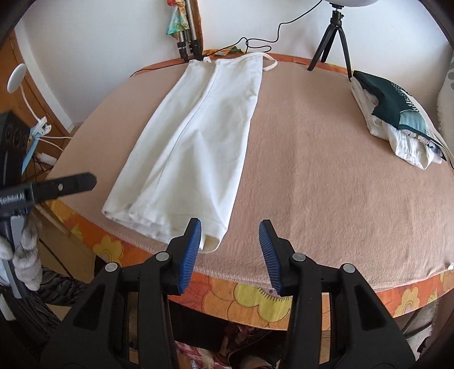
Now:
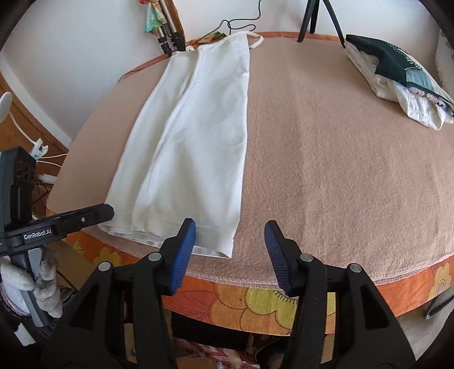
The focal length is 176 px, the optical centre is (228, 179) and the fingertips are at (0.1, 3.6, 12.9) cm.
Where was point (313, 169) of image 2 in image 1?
[302, 193]
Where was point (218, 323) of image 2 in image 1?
[208, 311]
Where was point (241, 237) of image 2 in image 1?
[235, 240]
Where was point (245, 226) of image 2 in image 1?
[239, 232]
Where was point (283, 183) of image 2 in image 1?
[275, 201]
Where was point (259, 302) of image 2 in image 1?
[245, 296]
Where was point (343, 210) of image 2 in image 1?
[322, 229]
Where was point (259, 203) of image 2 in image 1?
[254, 215]
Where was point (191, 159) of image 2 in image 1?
[194, 170]
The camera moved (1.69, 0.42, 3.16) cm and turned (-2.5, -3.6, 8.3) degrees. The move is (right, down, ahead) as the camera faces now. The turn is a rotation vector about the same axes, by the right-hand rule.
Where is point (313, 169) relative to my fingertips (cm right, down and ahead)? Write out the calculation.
Match in image 1: (302, 193)
Lens distortion: small
With the camera's turn undone = (302, 193) rotated by (2.5, 3.6, -8.3) degrees = (316, 174)
Disparity in y = 174 − 169 = 5 px, too small to triangulate
Depth ≈ 15.6 cm
Right of the camera ≈ 8.3 cm
Down from the camera ≈ -0.9 cm
Offset = (right, down, depth) − fingertips = (8.3, -0.9, 15.6) − (0.1, 3.6, 12.9) = (8.2, -4.5, 2.7) cm
Between the fingers? no
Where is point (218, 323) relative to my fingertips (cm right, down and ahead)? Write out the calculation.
Match in image 1: (208, 311)
Lens distortion: too large to triangulate
Depth ≈ 11.3 cm
Right of the camera ≈ -0.8 cm
Down from the camera ≈ 12.5 cm
Offset = (right, down, depth) − fingertips = (-0.8, 12.5, 11.3) − (0.1, 3.6, 12.9) = (-0.9, 8.9, -1.6) cm
Between the fingers? no
